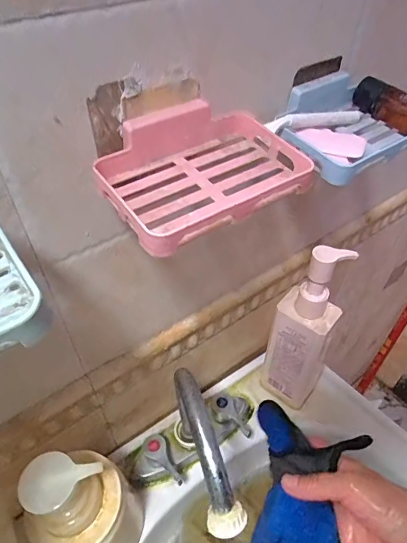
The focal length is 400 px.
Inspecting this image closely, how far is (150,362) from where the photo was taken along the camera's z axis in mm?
441

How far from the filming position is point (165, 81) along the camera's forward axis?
24.8 centimetres

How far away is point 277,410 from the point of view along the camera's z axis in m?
0.45

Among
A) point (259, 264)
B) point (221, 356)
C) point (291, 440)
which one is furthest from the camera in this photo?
point (221, 356)

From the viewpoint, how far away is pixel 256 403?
1.888 ft

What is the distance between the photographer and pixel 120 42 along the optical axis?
21.7 cm

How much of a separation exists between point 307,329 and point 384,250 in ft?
1.26

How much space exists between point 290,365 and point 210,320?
0.436 ft

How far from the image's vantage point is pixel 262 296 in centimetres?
51.8

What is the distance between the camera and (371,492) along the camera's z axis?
325 millimetres

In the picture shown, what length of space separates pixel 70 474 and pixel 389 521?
262mm

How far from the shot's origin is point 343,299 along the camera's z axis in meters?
0.80

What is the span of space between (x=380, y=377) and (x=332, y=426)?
926 mm

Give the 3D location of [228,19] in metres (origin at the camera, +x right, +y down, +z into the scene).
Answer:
(0.016, -0.160, 0.252)

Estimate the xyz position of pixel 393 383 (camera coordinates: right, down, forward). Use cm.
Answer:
(64.1, 37.8, 133.5)

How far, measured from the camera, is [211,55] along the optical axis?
258 millimetres

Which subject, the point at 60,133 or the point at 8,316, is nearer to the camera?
the point at 8,316

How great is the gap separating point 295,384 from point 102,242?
352 mm

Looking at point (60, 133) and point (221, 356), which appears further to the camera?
point (221, 356)

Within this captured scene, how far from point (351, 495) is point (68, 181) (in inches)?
12.94

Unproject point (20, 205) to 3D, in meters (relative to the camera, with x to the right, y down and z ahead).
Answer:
(-0.112, -0.040, 0.241)

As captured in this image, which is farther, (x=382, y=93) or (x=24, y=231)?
(x=382, y=93)

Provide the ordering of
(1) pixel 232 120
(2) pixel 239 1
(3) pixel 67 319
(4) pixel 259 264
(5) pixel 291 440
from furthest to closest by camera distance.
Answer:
(4) pixel 259 264, (5) pixel 291 440, (3) pixel 67 319, (1) pixel 232 120, (2) pixel 239 1
